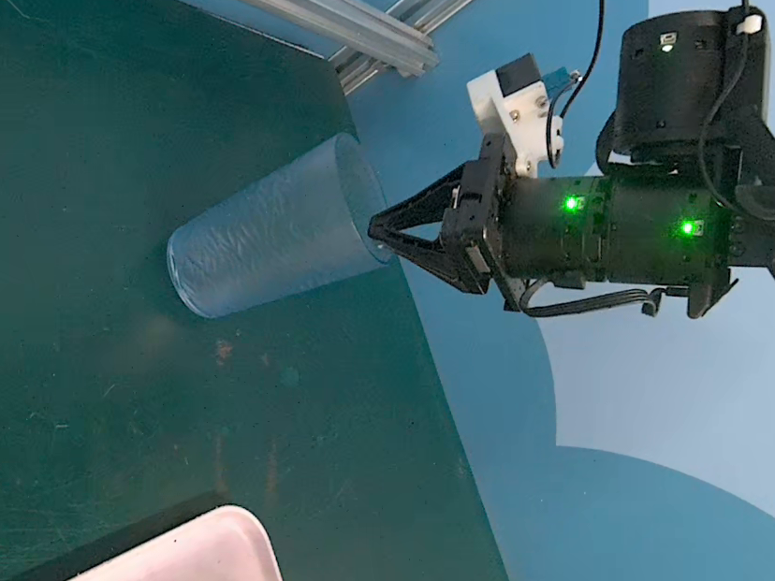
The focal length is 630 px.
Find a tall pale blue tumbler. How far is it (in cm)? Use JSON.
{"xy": [282, 239], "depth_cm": 39.2}
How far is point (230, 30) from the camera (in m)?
0.57
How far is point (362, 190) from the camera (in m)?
0.39
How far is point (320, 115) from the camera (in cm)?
64.7
